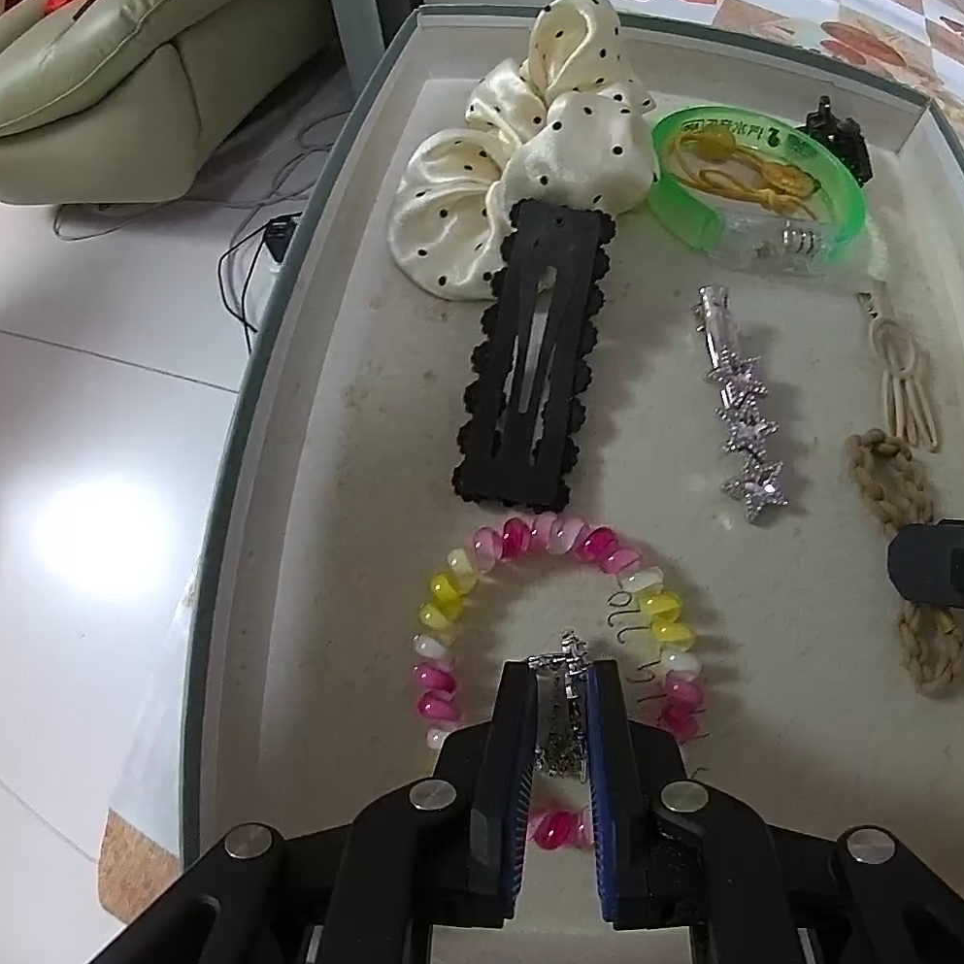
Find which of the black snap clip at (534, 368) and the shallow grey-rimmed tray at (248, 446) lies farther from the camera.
the black snap clip

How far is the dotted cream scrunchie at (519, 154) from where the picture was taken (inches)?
5.2 in

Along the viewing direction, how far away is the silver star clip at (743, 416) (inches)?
5.6 in

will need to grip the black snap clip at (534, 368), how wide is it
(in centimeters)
2.8 cm

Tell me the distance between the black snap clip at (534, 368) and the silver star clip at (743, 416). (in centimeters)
5.3 cm

